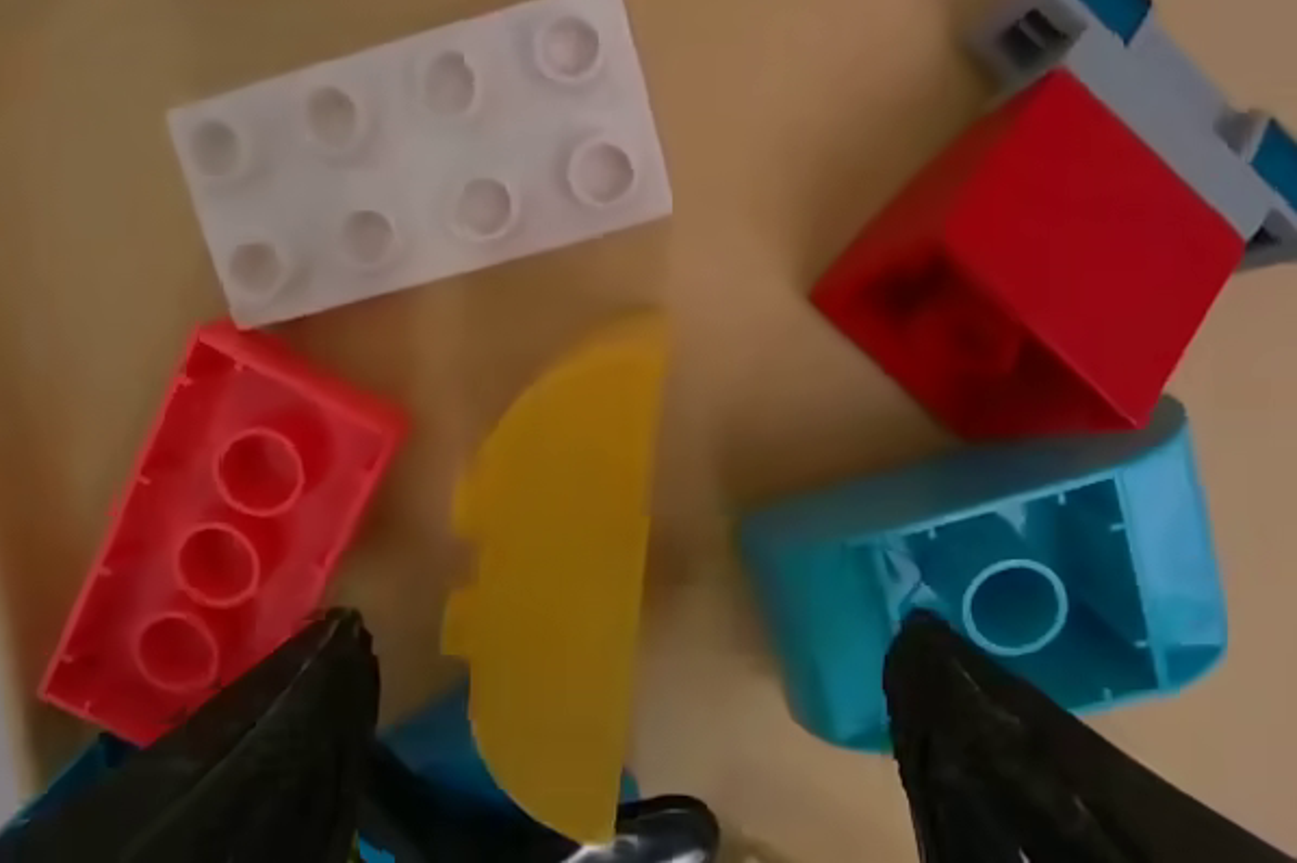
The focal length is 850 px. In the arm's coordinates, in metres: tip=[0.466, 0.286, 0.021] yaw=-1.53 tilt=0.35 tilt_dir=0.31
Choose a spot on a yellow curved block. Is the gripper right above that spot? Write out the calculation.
Yellow curved block: pixel (571, 562)
Where the gripper would land: (632, 626)
Gap right in the picture ≈ -0.008 m
Gap up in the picture ≈ 0.008 m
Picture right, in the arm's axes = (cos(yaw), sin(yaw)) = (cos(-1.53), sin(-1.53)) = (0.041, -0.999)
Picture up, in the arm's axes = (-sin(yaw), cos(yaw)) = (0.999, 0.041)
Move = gap right * picture right + gap up * picture up = -0.008 * (0.041, -0.999) + 0.008 * (0.999, 0.041) = (0.008, 0.008) m
Goal = tip + move = (0.466, 0.286) + (0.008, 0.008) = (0.474, 0.294) m
Distance to move = sqrt(0.008^2 + 0.008^2) = 0.011 m
Lined up (within 0.02 m)? 0.011 < 0.02, so yes
